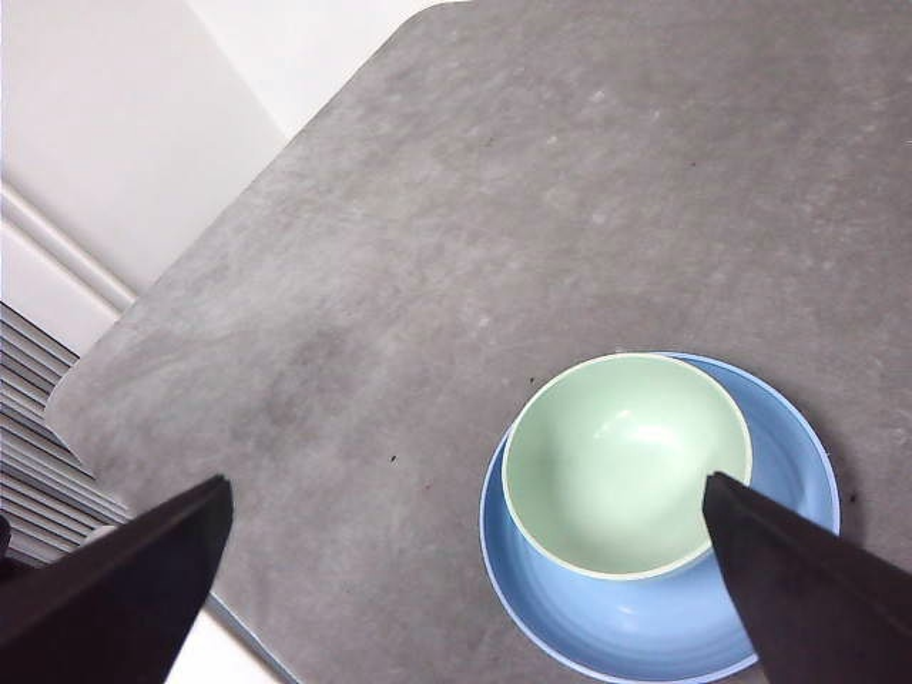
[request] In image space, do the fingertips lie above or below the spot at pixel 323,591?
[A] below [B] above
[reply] [B]
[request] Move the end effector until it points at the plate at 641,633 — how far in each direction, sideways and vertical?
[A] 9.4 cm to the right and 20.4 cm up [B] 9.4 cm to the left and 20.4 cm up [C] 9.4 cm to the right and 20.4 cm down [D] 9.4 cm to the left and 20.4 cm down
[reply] [C]
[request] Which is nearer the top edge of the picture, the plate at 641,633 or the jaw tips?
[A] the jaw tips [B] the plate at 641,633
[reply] [A]
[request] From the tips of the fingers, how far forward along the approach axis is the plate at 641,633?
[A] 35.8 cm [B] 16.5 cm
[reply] [B]
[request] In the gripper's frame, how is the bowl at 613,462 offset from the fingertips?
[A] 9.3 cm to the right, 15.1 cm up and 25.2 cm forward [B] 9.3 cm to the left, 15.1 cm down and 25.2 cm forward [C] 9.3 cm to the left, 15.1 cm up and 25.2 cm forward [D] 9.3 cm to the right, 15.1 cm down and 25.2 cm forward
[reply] [D]
